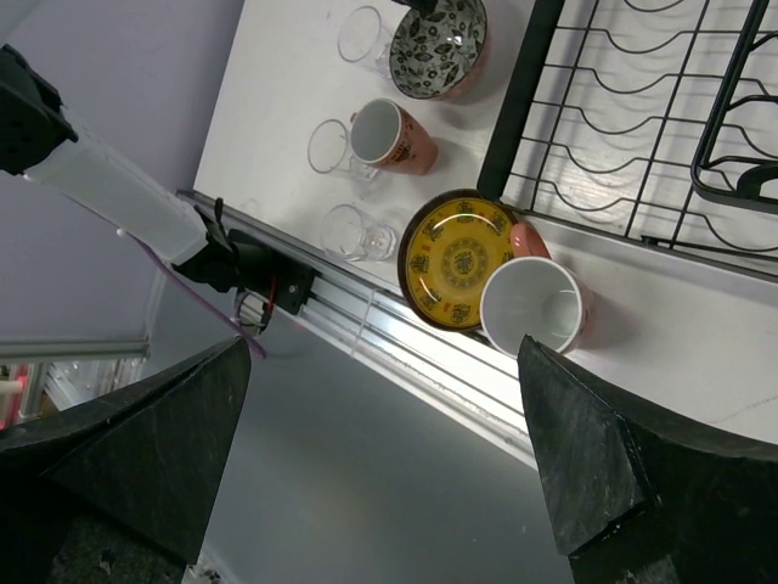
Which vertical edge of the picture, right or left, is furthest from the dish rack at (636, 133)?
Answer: Left.
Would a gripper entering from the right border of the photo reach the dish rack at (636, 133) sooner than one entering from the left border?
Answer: Yes.
